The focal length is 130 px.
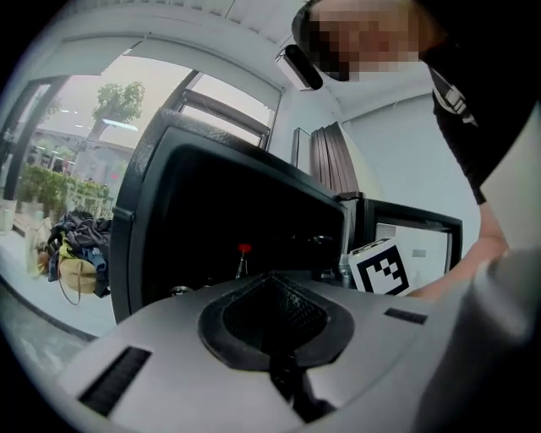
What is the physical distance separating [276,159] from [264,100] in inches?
57.93

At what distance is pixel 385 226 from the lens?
22.4cm

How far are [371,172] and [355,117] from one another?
1.24 m

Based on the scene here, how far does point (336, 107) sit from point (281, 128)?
4.281 ft

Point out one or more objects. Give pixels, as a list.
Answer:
- open fridge (144, 221)

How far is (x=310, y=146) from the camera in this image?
0.96 m

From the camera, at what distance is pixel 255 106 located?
1.11 metres

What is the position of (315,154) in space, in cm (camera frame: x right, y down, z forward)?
(34.8, -45.9, 90.0)

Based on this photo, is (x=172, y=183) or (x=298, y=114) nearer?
(x=172, y=183)

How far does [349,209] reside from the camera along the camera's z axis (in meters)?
0.26

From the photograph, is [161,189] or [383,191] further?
[383,191]

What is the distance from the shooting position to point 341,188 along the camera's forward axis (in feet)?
2.19

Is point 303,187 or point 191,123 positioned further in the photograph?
point 303,187

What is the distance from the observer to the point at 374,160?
1.24 m

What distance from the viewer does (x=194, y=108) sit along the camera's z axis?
81.9 cm

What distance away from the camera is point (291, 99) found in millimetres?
1031

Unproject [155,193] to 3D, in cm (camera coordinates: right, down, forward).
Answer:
(-11.2, -2.0, 9.7)

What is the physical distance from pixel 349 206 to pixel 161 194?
1.059 feet
